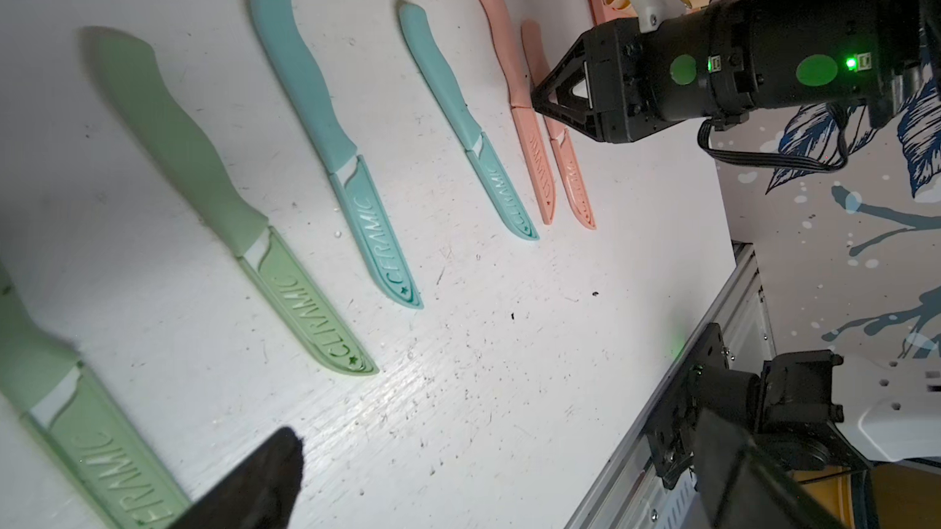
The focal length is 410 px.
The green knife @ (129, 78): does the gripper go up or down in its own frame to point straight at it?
You'd move up.

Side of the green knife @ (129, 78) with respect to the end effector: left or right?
Pretty sure it's left.

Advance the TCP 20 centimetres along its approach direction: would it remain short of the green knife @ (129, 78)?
nope

